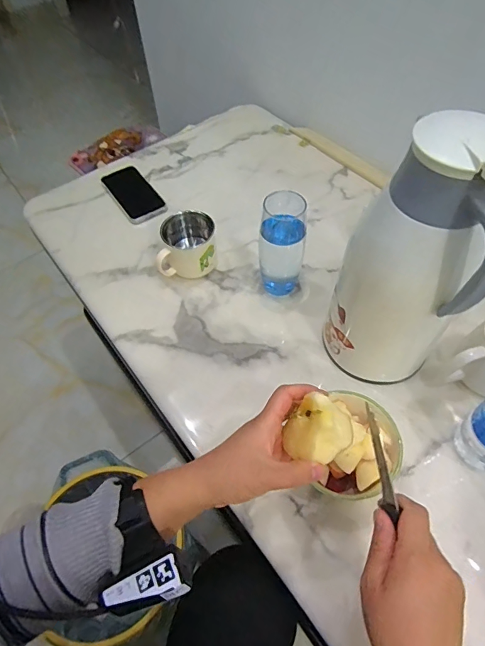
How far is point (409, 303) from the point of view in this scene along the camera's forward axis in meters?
0.415

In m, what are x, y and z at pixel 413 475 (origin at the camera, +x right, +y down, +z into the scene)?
(0.201, 0.180, 0.473)

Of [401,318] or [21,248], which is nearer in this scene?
[401,318]

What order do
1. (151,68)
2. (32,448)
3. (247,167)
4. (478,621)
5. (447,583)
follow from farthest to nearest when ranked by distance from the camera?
(151,68), (32,448), (247,167), (478,621), (447,583)

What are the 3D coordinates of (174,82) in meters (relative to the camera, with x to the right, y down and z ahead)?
(-0.226, -0.798, 1.333)

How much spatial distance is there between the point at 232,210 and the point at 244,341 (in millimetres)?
284

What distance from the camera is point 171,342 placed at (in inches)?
23.22

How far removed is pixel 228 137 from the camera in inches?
34.40

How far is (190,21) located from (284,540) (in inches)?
54.98

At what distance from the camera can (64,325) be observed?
3.801 feet

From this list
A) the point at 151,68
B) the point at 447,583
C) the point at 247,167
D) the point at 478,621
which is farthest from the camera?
the point at 151,68

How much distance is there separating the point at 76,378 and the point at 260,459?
2.879 ft

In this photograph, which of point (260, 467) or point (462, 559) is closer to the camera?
point (260, 467)

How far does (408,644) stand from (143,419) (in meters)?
0.783

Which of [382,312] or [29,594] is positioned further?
[382,312]

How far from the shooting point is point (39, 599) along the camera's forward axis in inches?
12.26

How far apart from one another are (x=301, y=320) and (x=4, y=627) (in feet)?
1.522

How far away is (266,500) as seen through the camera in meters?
0.461

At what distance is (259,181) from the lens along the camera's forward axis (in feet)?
2.580

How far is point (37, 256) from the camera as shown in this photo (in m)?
1.331

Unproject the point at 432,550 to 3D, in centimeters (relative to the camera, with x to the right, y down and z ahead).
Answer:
(14.6, 17.5, 30.9)

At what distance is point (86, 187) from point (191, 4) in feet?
2.626

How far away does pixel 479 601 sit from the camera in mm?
413
